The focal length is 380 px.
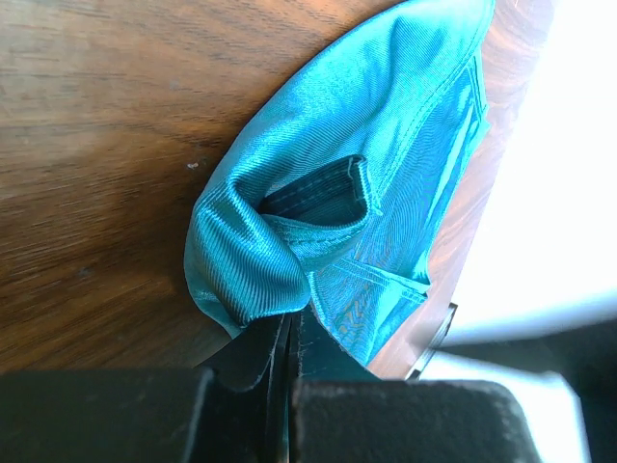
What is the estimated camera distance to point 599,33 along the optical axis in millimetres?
494

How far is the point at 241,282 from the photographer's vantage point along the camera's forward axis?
10.2cm

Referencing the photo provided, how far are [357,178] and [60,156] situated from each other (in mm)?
77

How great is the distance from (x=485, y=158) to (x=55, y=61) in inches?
17.51

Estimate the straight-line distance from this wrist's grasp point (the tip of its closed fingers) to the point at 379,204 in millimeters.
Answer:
75

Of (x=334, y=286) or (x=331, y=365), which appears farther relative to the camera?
(x=334, y=286)

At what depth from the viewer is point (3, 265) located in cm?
6.8

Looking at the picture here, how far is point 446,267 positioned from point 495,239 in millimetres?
205

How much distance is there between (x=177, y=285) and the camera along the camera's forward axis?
10.7cm

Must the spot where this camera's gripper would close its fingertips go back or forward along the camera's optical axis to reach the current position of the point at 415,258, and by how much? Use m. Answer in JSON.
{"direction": "forward", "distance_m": 0.136}

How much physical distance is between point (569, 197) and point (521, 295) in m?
0.188

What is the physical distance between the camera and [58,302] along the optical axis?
79 mm

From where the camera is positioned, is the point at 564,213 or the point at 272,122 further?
the point at 564,213

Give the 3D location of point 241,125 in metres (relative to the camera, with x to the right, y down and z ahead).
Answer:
(-0.020, -0.030, 0.104)

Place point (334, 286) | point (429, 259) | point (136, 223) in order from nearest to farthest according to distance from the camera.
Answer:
point (136, 223), point (334, 286), point (429, 259)

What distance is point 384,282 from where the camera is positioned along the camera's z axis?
0.812 ft

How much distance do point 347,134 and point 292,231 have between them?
0.051 meters

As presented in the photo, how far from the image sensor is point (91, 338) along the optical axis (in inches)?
3.51

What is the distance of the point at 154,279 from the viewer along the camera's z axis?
99 millimetres

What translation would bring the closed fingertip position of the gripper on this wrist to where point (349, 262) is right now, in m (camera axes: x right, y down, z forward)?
(0.026, -0.010, 0.048)

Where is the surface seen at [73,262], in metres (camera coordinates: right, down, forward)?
(-0.051, 0.006, 0.079)

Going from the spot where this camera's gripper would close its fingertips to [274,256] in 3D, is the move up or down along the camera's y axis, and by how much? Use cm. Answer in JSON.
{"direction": "up", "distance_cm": 1.8}

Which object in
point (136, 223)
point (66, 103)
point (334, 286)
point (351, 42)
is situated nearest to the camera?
point (66, 103)

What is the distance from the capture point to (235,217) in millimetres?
98

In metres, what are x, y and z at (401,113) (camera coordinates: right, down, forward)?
(0.040, -0.057, 0.175)

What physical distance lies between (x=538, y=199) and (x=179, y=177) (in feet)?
2.079
